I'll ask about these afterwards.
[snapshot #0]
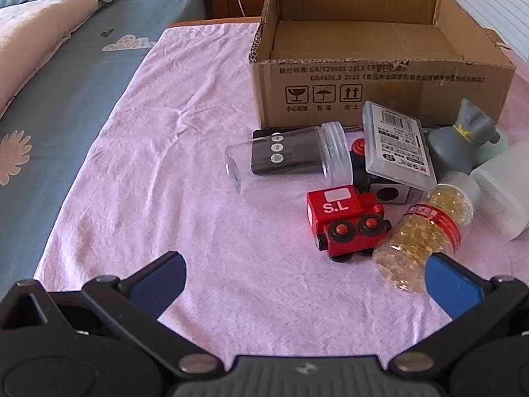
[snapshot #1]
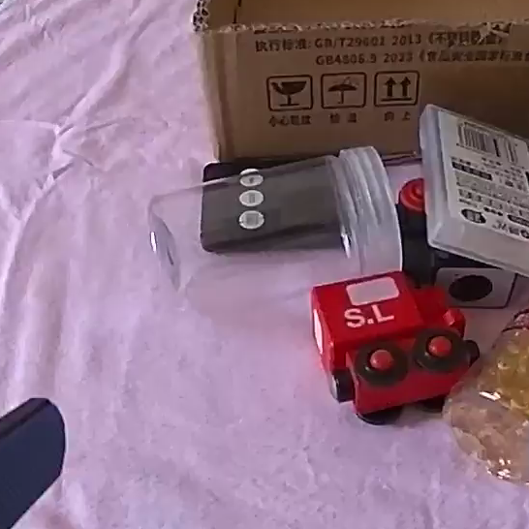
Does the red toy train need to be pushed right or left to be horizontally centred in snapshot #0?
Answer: Left.
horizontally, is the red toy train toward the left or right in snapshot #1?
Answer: Right.
